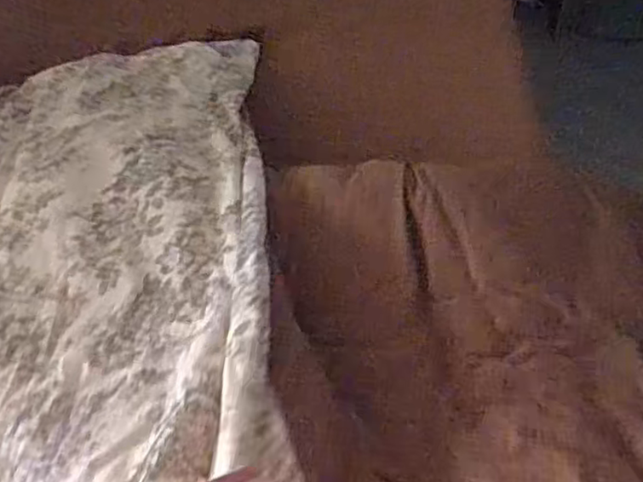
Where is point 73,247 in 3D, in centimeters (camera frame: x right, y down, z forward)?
(-38.1, 0.8, 101.1)

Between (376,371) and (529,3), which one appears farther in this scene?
(529,3)

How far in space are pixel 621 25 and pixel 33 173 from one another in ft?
5.83

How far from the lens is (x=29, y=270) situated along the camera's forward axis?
1002mm

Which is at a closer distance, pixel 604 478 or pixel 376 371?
pixel 604 478

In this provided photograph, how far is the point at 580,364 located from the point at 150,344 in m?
0.56

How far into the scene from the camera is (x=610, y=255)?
36.84 inches

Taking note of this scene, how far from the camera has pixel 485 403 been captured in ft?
2.54

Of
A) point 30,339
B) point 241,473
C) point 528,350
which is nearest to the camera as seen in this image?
point 241,473

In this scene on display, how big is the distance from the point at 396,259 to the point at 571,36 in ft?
4.60

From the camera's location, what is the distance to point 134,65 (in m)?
1.35

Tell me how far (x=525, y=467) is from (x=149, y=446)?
0.41m

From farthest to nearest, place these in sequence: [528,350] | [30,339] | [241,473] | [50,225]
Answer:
1. [50,225]
2. [30,339]
3. [528,350]
4. [241,473]

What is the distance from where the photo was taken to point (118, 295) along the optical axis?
3.161 feet

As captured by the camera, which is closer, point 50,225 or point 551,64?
point 50,225

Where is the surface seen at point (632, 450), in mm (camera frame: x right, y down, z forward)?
(324, 216, 682)

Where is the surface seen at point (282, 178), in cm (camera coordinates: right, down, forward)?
(-6.5, -10.6, 107.5)

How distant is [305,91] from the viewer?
137.4cm

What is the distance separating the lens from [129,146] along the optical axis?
3.676 feet

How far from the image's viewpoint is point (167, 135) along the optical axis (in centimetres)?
114.3

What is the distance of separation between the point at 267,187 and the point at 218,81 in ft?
1.29

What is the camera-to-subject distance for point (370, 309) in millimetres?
914

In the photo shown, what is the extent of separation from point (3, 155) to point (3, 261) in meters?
0.23
